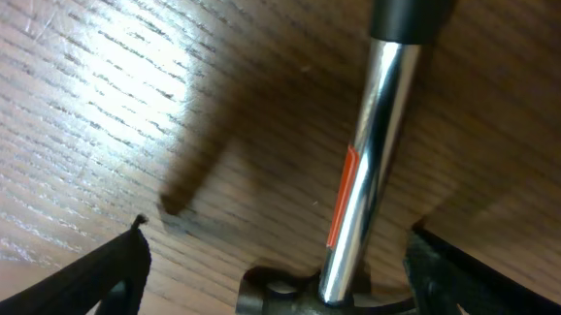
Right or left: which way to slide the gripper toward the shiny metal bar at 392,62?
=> Right
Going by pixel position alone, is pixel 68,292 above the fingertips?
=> No
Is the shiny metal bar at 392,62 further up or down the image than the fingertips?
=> Up
